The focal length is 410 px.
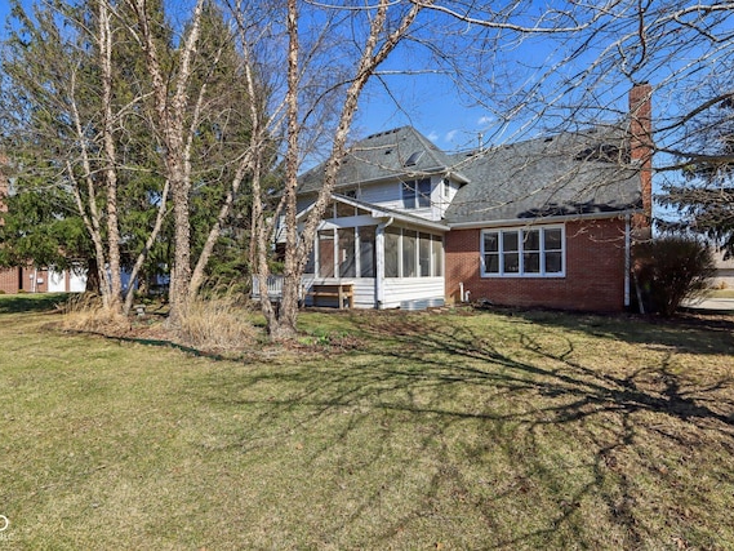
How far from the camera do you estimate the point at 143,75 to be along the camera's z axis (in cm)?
1199

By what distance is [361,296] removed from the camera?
13.8 m

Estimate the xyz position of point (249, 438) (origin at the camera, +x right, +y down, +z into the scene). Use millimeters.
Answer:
(-994, 1377, 3517)

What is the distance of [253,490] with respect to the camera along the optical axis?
8.92ft

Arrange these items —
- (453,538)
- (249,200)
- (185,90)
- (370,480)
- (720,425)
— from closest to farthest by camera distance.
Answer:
(453,538) → (370,480) → (720,425) → (185,90) → (249,200)

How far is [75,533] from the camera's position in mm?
2305

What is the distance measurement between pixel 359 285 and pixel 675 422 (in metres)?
10.6

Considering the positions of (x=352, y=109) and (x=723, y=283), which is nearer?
(x=352, y=109)

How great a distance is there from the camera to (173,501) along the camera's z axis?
8.57 ft

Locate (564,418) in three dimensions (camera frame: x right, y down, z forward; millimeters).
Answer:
(1840, 1335, 3864)

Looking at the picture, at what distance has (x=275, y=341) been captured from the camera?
736cm

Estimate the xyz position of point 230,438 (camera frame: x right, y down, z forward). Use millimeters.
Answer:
(-1158, 1377, 3516)

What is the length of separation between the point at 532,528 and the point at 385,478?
97 cm

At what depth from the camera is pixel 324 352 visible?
668 cm

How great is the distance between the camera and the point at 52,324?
9.77m

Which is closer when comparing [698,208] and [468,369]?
[468,369]

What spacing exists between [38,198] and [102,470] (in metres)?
11.7

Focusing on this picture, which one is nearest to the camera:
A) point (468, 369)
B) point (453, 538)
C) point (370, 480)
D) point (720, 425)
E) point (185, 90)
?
point (453, 538)

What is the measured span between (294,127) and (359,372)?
4.69 meters

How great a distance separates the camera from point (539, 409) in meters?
4.08

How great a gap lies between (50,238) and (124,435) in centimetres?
1040

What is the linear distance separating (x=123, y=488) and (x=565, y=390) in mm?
4343

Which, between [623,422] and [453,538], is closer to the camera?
[453,538]
